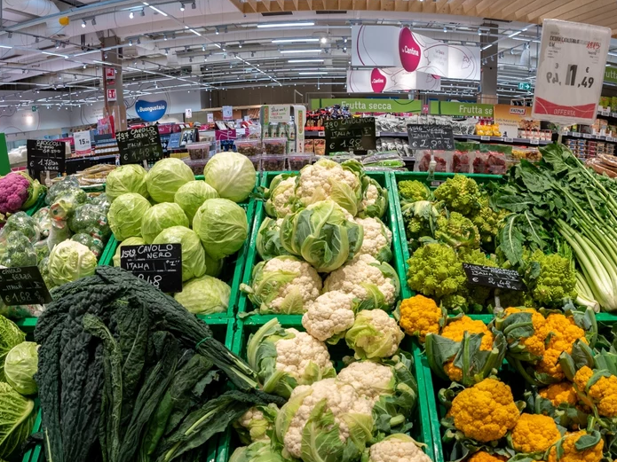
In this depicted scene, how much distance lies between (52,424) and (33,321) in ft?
2.28

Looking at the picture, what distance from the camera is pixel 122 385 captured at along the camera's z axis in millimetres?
1485

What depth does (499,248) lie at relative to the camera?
7.06 feet

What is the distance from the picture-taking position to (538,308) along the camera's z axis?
1888mm

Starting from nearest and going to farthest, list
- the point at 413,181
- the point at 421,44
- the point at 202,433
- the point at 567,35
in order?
the point at 202,433 < the point at 567,35 < the point at 413,181 < the point at 421,44

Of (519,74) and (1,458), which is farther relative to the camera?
(519,74)

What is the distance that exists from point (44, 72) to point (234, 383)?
805 inches

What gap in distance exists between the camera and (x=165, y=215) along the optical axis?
220cm

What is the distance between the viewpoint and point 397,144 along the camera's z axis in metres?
7.65

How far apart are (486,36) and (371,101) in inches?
136

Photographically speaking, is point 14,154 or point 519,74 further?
point 519,74

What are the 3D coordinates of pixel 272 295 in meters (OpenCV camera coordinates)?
(-0.13, 0.25, 1.92)

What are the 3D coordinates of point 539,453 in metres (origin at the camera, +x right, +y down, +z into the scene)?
(0.72, 0.69, 1.40)

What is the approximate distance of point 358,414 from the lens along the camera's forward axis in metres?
1.44

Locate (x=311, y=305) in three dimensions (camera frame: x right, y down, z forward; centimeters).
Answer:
(2, 28, 180)

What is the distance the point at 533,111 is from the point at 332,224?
1.25 metres

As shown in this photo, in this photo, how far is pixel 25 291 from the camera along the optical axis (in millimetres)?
1939

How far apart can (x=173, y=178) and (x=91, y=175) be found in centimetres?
146

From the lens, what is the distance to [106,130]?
12.7 m

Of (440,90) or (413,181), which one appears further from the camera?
(440,90)

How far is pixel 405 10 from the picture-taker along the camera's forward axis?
6803mm

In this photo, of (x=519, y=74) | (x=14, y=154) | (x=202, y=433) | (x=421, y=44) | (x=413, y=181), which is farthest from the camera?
(x=519, y=74)

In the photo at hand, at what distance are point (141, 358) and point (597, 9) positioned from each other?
20.6 feet
